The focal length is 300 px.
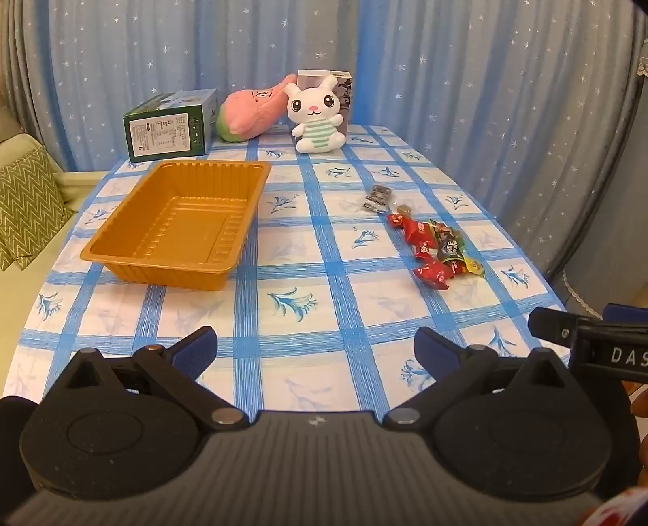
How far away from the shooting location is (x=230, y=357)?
0.293 metres

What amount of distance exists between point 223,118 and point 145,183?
349 millimetres

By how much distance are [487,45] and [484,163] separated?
18.01 inches

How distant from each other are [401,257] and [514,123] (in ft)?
2.922

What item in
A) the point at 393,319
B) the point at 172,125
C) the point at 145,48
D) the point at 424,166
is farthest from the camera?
the point at 145,48

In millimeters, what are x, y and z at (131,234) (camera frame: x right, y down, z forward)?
(-276, -32, 392)

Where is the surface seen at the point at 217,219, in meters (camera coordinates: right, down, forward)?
(-0.161, -0.061, 0.475)

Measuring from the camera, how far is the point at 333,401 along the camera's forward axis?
265 millimetres

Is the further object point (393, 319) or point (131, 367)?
point (393, 319)

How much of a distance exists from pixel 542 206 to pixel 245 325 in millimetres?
1327

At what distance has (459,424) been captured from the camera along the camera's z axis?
0.053 metres

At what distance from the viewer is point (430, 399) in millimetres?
65

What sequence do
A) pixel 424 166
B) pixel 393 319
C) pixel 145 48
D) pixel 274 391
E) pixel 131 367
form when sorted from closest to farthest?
1. pixel 131 367
2. pixel 274 391
3. pixel 393 319
4. pixel 424 166
5. pixel 145 48

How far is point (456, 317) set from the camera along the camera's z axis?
34.8 cm

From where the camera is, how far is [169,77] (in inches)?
32.44

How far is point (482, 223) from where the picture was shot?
0.521 metres

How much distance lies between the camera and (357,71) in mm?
838

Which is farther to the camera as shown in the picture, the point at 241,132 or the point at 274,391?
the point at 241,132

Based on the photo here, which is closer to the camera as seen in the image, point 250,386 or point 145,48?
point 250,386

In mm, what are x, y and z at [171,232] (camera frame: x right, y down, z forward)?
(-229, -37, 439)

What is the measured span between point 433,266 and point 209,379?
29.9cm

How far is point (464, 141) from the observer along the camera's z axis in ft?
2.901

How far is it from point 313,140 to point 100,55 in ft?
3.288
